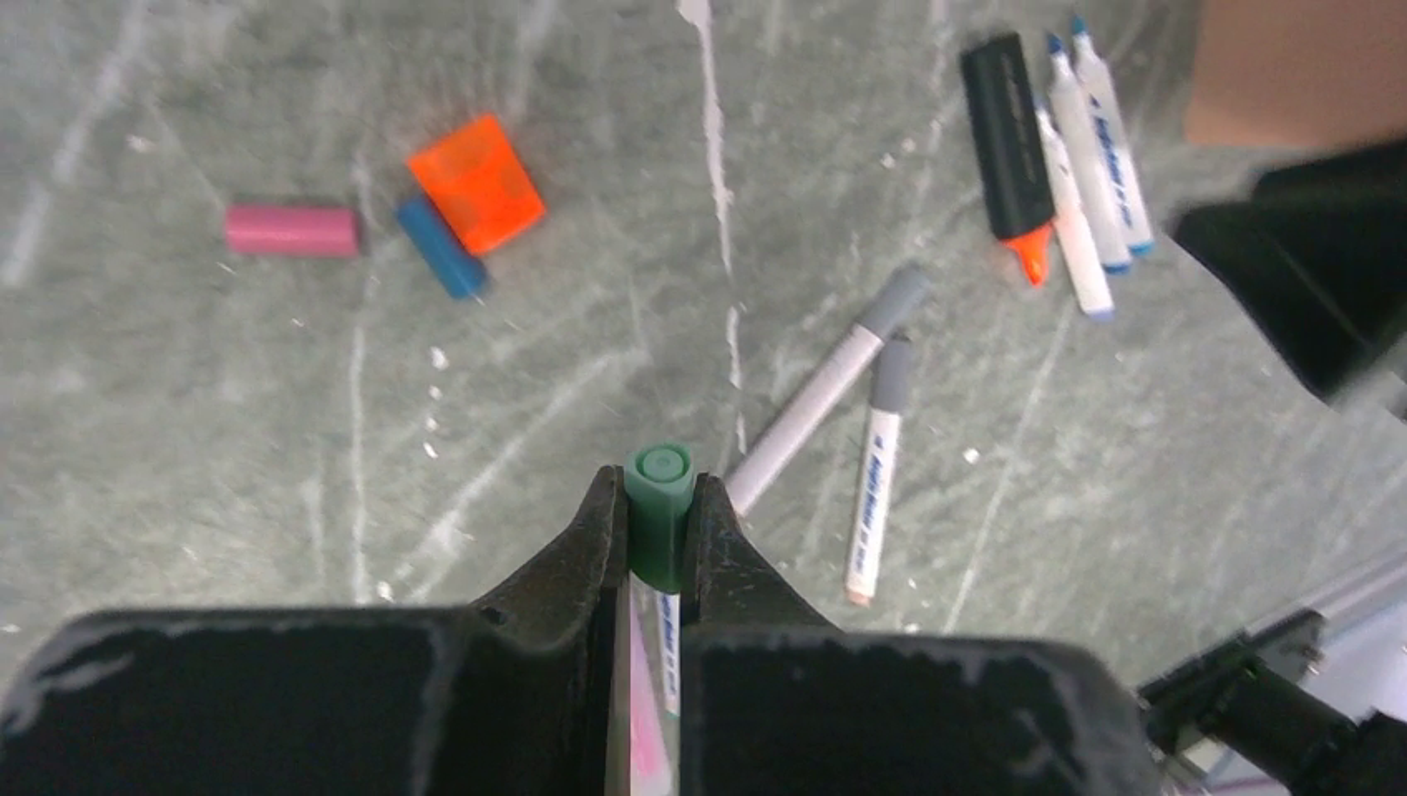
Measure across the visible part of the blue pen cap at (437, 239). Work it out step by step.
Physical size ≈ 3.0 cm
Edge pixels: (410, 201), (475, 293)
Apparent size = sqrt((475 - 410)^2 + (293 - 201)^2) = 113 px
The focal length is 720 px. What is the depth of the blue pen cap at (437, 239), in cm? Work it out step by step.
Distance from the camera = focal length * physical size / apparent size = 720 * 3.0 / 113 = 19.1 cm
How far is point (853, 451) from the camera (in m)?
0.303
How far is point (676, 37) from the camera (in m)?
0.219
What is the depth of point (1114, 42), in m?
0.288
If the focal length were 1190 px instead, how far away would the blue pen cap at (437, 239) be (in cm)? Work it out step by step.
Distance from the camera = focal length * physical size / apparent size = 1190 * 3.0 / 113 = 31.6 cm
